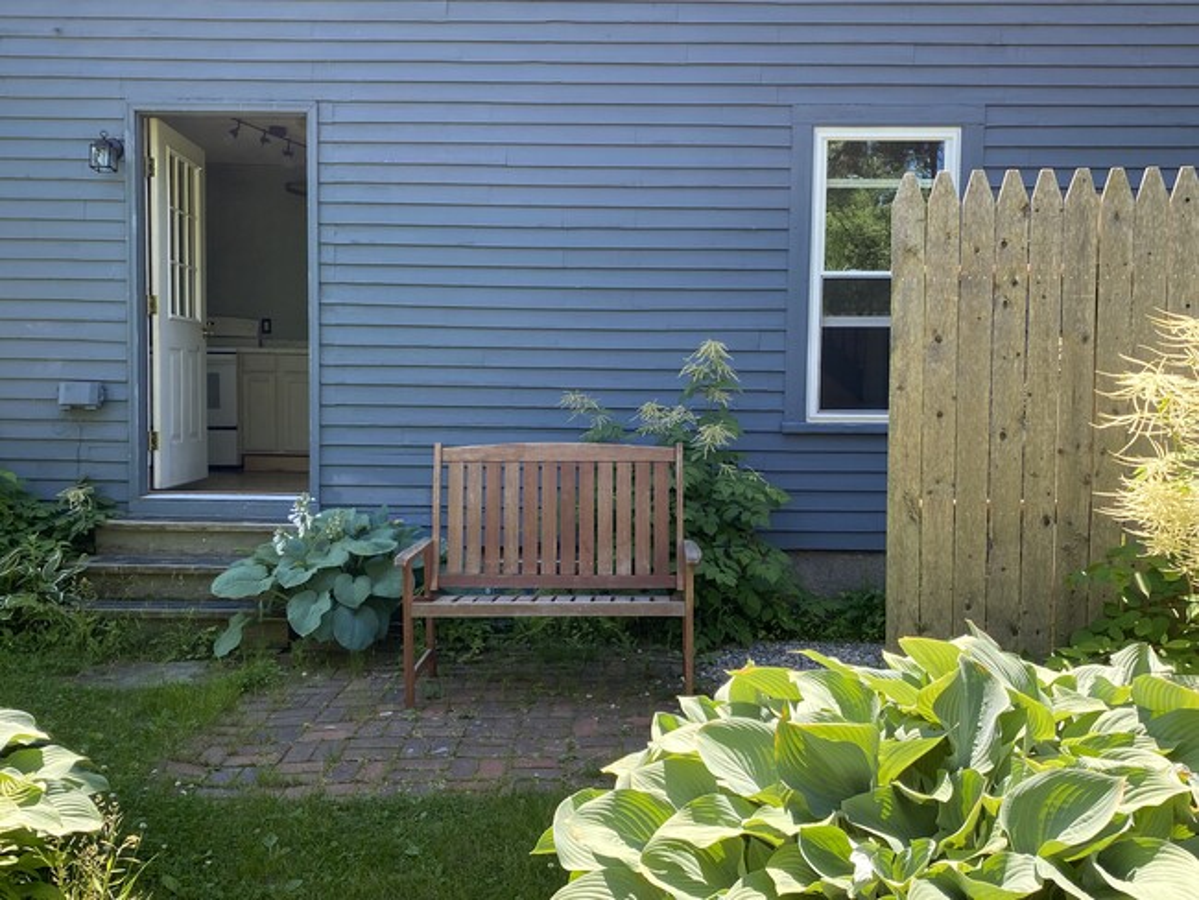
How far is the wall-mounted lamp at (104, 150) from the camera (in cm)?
582.2
